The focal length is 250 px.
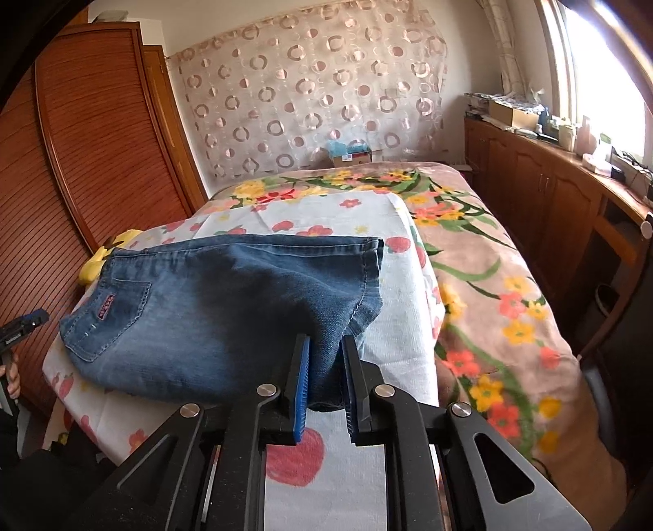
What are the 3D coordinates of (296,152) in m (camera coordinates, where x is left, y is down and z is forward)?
(0.247, -1.078, 2.022)

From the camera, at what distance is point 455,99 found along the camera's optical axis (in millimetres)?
1474

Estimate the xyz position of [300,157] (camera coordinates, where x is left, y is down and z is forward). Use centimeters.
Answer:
(21.0, -103.8, 205.3)

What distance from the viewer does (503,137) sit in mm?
1098

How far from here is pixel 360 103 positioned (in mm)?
1687

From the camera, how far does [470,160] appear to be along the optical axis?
1.658 metres

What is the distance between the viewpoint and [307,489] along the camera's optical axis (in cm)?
12.6

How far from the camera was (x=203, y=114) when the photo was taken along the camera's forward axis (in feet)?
5.855

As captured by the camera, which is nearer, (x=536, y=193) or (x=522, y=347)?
(x=522, y=347)

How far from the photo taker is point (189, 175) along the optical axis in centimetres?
203.7

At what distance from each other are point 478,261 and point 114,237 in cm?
134.4

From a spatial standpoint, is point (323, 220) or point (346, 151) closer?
point (323, 220)

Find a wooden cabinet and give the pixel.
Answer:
(550, 196)

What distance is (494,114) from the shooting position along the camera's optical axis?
115.7cm

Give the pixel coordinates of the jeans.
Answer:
(212, 310)

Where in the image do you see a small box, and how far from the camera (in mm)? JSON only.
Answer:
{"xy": [350, 158], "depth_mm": 1807}

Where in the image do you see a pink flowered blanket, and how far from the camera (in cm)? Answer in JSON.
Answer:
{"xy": [490, 286], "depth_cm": 55.4}

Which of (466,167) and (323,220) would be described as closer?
(323,220)

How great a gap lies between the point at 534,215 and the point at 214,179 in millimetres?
2621

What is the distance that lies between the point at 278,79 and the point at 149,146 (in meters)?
1.208

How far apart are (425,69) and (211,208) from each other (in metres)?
1.850
